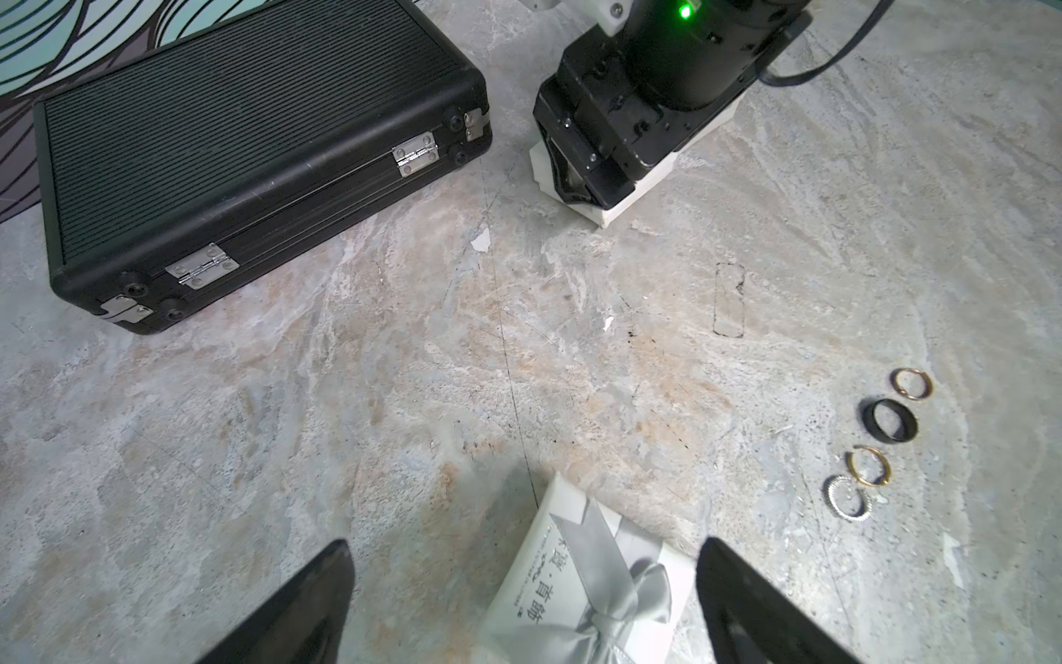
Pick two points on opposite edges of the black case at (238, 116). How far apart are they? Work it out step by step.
Actual size ≈ 20.0 cm
Edge pixels: (201, 32), (299, 253)
Size in pixels = sqrt((299 - 201)^2 + (253 - 32)^2) = 242 px
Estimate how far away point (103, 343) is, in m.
0.276
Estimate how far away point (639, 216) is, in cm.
28.4
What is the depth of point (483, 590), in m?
0.195
